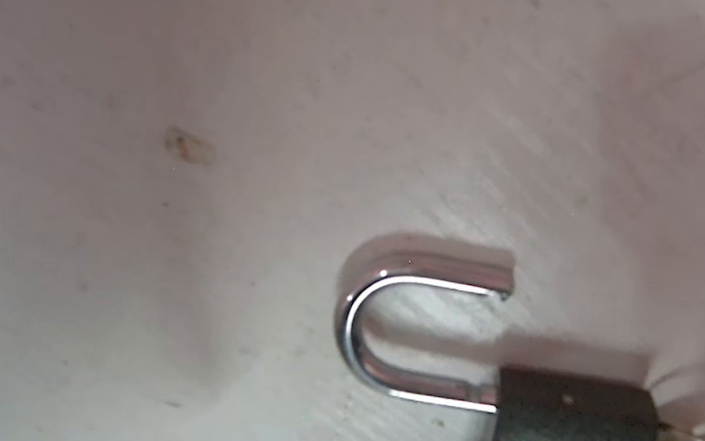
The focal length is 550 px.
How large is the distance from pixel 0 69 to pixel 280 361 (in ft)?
0.209

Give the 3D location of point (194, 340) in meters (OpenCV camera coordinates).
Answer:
(-0.029, 0.022, 0.115)

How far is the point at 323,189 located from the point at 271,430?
0.059 meters

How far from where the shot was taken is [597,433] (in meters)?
0.092

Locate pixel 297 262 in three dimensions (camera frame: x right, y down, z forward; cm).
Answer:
(-0.9, 0.7, 9.9)

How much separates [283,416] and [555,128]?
0.080 meters

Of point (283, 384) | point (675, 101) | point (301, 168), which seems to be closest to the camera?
point (675, 101)

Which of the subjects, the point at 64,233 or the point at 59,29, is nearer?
the point at 59,29

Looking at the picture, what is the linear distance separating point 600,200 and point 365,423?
66 millimetres

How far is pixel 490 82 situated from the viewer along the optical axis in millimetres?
75

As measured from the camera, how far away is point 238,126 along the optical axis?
0.089m

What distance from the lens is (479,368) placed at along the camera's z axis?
102 millimetres

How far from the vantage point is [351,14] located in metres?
0.076

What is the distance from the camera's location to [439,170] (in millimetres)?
84

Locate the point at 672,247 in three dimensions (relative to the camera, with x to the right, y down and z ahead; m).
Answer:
(0.051, 0.004, 0.080)

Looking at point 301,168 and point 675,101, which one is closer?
point 675,101

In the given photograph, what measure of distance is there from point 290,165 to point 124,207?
0.102 ft

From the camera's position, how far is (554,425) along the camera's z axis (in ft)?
0.308

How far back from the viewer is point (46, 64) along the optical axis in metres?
0.091

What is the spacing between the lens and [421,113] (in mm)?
80

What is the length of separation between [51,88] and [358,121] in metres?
0.047

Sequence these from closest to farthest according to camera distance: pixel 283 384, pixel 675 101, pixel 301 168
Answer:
pixel 675 101, pixel 301 168, pixel 283 384
